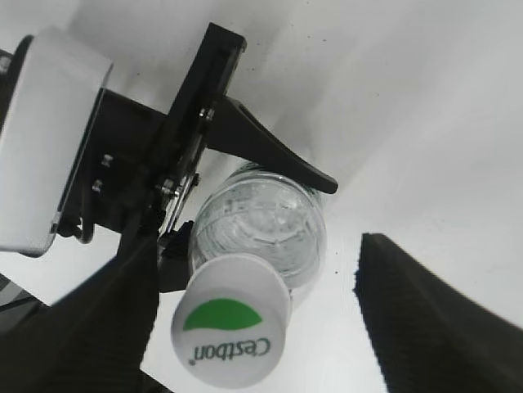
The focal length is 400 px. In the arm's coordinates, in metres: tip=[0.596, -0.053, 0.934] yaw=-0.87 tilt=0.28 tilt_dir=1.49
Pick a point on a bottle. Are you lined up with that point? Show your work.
Bottle: pixel (260, 217)
Spot straight below the gripper: (259, 265)
Error right in the image ≈ -0.010 m
Error up in the image ≈ -0.002 m
Image right, in the arm's axes = (cos(yaw), sin(yaw)) = (cos(-0.87), sin(-0.87)) = (0.645, -0.764)
Image up, in the arm's axes = (-sin(yaw), cos(yaw)) = (0.764, 0.645)
Move = error right · image right + error up · image up = -0.010 · (0.645, -0.764) + (-0.002) · (0.764, 0.645) = (-0.008, 0.006) m
Target = tip + move = (0.596, -0.053) + (-0.008, 0.006) = (0.588, -0.047) m
Distance to move = √((-0.008)² + 0.006²) = 0.010 m
Lined up (within 0.02 m)? 0.010 < 0.02, so yes
